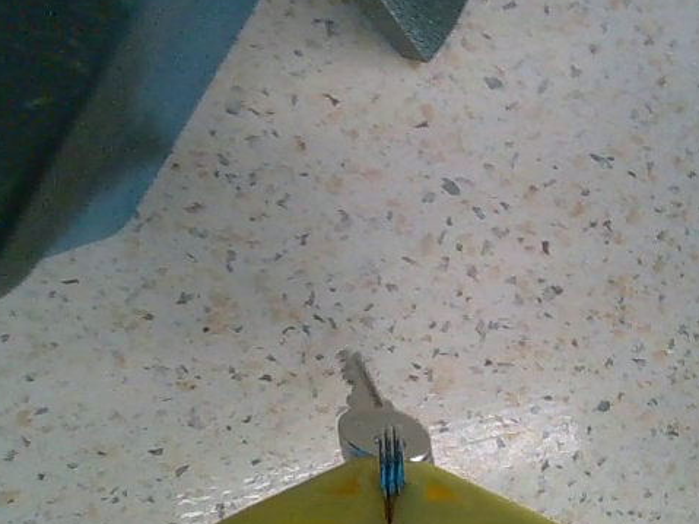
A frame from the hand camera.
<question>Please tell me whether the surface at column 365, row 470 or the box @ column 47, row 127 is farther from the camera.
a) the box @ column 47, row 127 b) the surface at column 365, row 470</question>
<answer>b</answer>
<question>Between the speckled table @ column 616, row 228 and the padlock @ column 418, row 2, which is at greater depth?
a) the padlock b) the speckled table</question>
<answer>b</answer>
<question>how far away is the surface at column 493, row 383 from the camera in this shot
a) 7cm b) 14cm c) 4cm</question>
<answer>b</answer>
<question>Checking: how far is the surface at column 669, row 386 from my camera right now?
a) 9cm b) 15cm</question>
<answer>b</answer>
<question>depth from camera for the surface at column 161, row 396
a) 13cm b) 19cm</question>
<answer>a</answer>
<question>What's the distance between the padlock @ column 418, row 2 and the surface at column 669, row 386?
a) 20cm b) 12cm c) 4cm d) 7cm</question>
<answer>b</answer>
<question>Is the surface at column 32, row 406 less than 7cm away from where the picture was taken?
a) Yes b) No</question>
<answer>b</answer>
